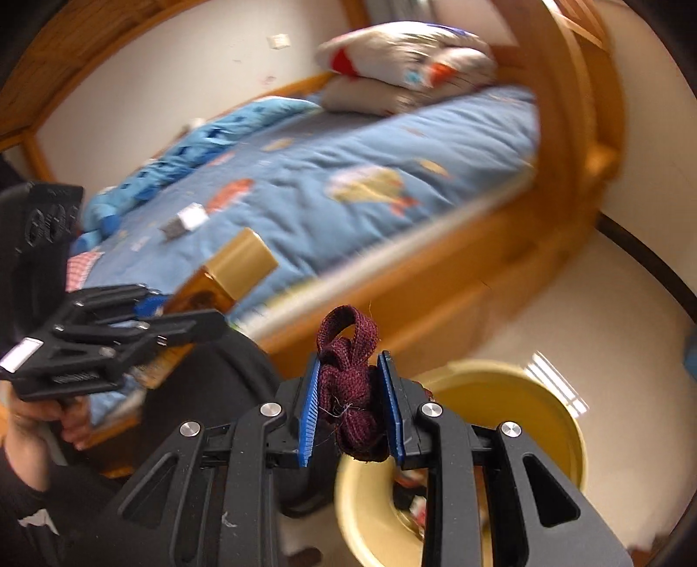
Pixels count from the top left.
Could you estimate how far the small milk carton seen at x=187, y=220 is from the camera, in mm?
422 mm
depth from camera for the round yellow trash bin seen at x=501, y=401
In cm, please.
29.2 cm
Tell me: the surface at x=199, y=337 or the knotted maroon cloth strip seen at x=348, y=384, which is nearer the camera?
the knotted maroon cloth strip seen at x=348, y=384
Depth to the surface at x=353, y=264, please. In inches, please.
12.6 in
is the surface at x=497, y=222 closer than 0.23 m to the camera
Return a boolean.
false
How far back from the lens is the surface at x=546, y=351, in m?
0.501 m
